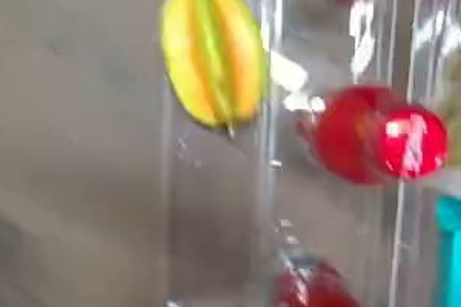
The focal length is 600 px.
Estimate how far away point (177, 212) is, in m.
0.479
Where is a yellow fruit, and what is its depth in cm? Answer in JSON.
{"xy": [208, 29], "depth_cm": 39.7}
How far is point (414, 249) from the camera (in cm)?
50.2
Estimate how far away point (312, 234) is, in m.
0.491
